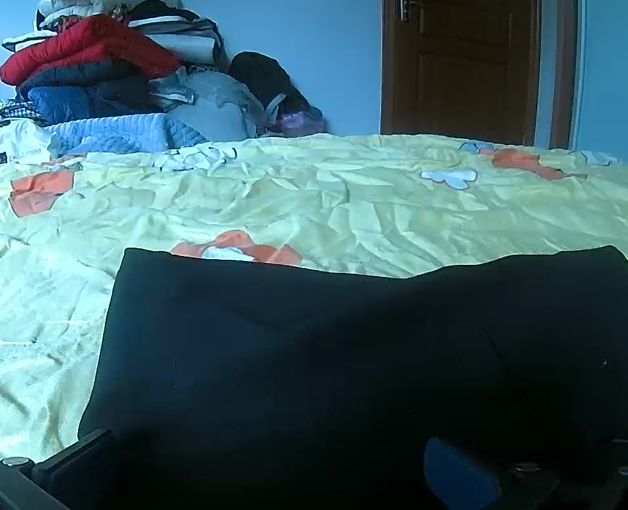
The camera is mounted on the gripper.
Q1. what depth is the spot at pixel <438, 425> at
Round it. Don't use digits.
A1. fifteen centimetres

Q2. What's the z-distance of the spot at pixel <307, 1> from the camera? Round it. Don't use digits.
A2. two hundred fifteen centimetres

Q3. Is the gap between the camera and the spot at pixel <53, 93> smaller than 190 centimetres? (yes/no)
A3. yes

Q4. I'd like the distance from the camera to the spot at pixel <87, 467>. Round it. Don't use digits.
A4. ten centimetres

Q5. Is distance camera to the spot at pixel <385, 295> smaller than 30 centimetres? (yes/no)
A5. yes

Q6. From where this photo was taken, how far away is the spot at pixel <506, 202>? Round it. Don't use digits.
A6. forty-one centimetres

